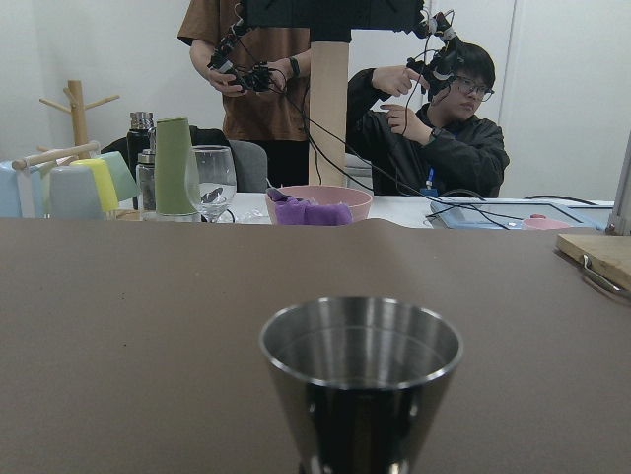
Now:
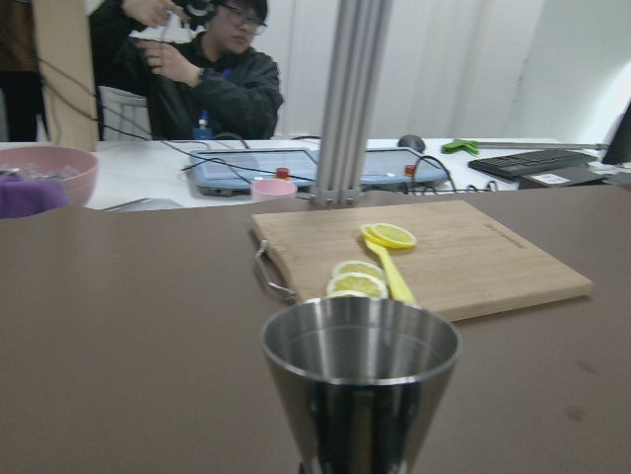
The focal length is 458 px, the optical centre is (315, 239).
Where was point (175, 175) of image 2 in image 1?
[419, 221]
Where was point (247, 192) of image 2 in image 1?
hidden
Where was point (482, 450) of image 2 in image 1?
out of view
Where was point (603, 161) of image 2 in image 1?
out of view
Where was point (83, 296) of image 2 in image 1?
[422, 283]
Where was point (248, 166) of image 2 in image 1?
[499, 213]
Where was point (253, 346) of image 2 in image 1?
[629, 341]
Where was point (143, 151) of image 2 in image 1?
[382, 203]
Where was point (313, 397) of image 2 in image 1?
on the gripper
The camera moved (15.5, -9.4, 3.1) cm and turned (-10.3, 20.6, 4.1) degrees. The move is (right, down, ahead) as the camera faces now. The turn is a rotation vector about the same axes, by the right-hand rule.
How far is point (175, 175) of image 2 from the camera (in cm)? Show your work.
In image 1: (419, 221)
Lens distortion: small
Corrected for the turn = (419, 221) rotated by (10.3, -20.6, -4.1) degrees = (248, 136)
Shift in x = 248 - 175 = 73 px
Pixels from centre = 248 - 315 = -67 px
Depth = (focal length × move right - pixels from centre × move ahead) / shift = (458 × 15.5 - (-67) × 3.1) / 73 = (7099 - (-207.7)) / 73 = 7306.7 / 73 = 100.1 cm
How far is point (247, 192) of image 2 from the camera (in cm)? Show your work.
In image 1: hidden, so can't triangulate
Estimated depth ≈ 93.8 cm
